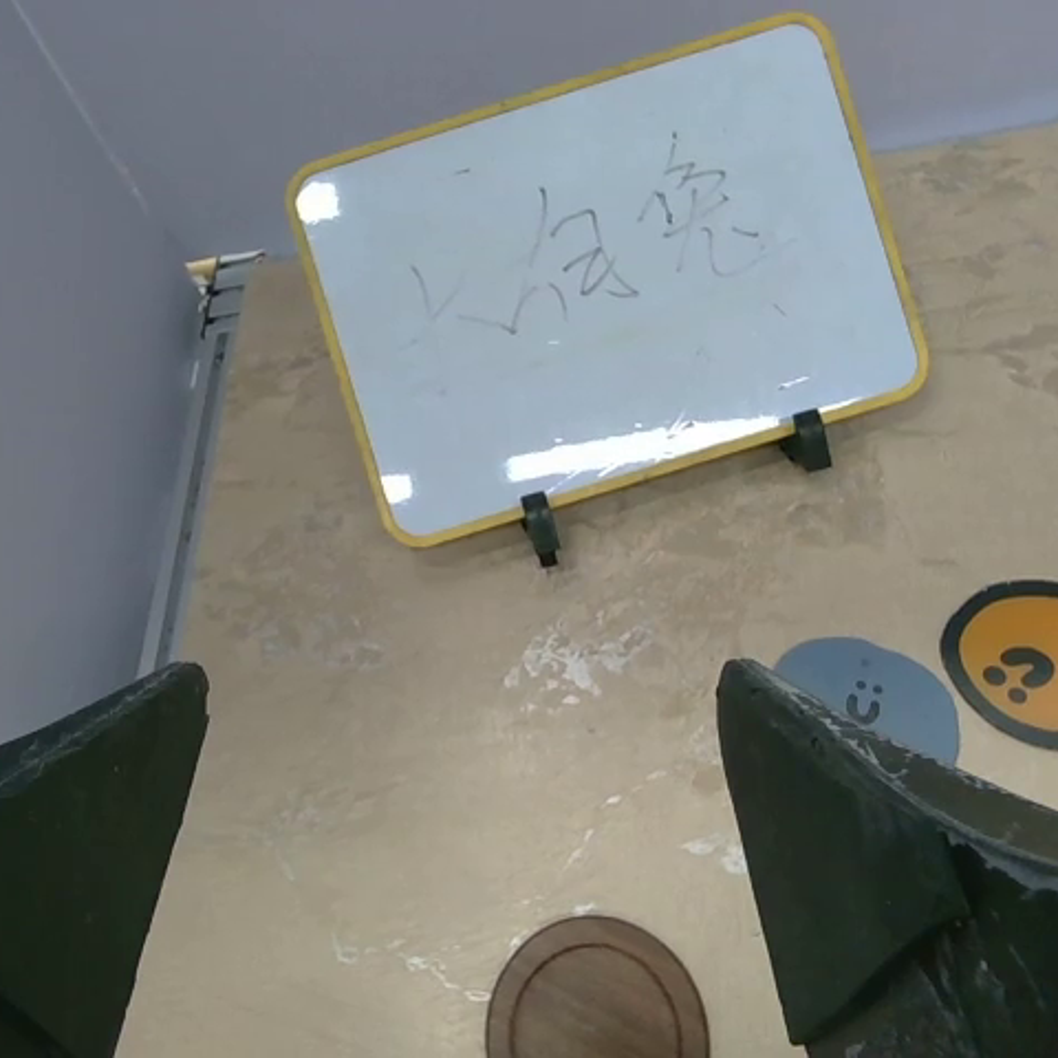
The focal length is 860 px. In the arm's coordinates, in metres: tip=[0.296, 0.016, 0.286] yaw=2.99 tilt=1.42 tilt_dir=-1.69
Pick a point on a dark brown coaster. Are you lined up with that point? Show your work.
Dark brown coaster: pixel (600, 990)
Spot straight below the gripper: (606, 930)
Offset right in the picture ≈ -0.004 m
Offset up in the picture ≈ -0.023 m
Picture right, in the arm's axes = (cos(yaw), sin(yaw)) = (cos(2.99), sin(2.99)) = (-0.989, 0.151)
Picture up, in the arm's axes = (-sin(yaw), cos(yaw)) = (-0.151, -0.989)
Move = offset right * picture right + offset up * picture up = -0.004 * (-0.989, 0.151) + (-0.023) * (-0.151, -0.989) = (0.007, 0.022) m
New position = tip + move = (0.296, 0.016) + (0.007, 0.022) = (0.303, 0.038) m
Distance to move = sqrt(0.007^2 + 0.022^2) = 0.023 m
Lined up (within 0.02 m)? 0.023 >= 0.02, so no
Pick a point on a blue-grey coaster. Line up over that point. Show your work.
Blue-grey coaster: pixel (869, 702)
Spot straight below the gripper: (606, 930)
Offset right in the picture ≈ 0.128 m
Offset up in the picture ≈ 0.092 m
Picture right, in the arm's axes = (cos(yaw), sin(yaw)) = (cos(2.99), sin(2.99)) = (-0.989, 0.151)
Picture up, in the arm's axes = (-sin(yaw), cos(yaw)) = (-0.151, -0.989)
Move = offset right * picture right + offset up * picture up = 0.128 * (-0.989, 0.151) + 0.092 * (-0.151, -0.989) = (-0.140, -0.072) m
New position = tip + move = (0.296, 0.016) + (-0.140, -0.072) = (0.156, -0.056) m
Distance to move = sqrt((-0.140)^2 + (-0.072)^2) = 0.157 m
Lined up before the move (within 0.02 m)? 0.157 >= 0.02, so no
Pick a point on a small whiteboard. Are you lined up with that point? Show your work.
Small whiteboard: pixel (605, 276)
Spot straight below the gripper: (606, 930)
Offset right in the picture ≈ 0.029 m
Offset up in the picture ≈ 0.302 m
Picture right, in the arm's axes = (cos(yaw), sin(yaw)) = (cos(2.99), sin(2.99)) = (-0.989, 0.151)
Picture up, in the arm's axes = (-sin(yaw), cos(yaw)) = (-0.151, -0.989)
Move = offset right * picture right + offset up * picture up = 0.029 * (-0.989, 0.151) + 0.302 * (-0.151, -0.989) = (-0.074, -0.294) m
New position = tip + move = (0.296, 0.016) + (-0.074, -0.294) = (0.222, -0.278) m
Distance to move = sqrt((-0.074)^2 + (-0.294)^2) = 0.303 m
Lined up (within 0.02 m)? 0.303 >= 0.02, so no
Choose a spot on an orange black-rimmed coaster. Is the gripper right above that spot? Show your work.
Orange black-rimmed coaster: pixel (1054, 666)
Spot straight below the gripper: (606, 930)
Offset right in the picture ≈ 0.212 m
Offset up in the picture ≈ 0.103 m
Picture right, in the arm's axes = (cos(yaw), sin(yaw)) = (cos(2.99), sin(2.99)) = (-0.989, 0.151)
Picture up, in the arm's axes = (-sin(yaw), cos(yaw)) = (-0.151, -0.989)
Move = offset right * picture right + offset up * picture up = 0.212 * (-0.989, 0.151) + 0.103 * (-0.151, -0.989) = (-0.225, -0.070) m
New position = tip + move = (0.296, 0.016) + (-0.225, -0.070) = (0.071, -0.054) m
Distance to move = sqrt((-0.225)^2 + (-0.070)^2) = 0.236 m
Lined up (within 0.02 m)? 0.236 >= 0.02, so no
